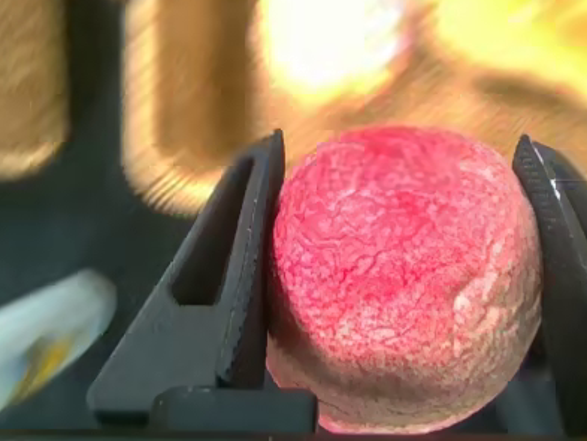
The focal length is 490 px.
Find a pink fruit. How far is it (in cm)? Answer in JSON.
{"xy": [405, 284], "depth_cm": 9.1}
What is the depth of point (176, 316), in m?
0.08
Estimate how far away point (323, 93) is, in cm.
21.6
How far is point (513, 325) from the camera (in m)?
0.10
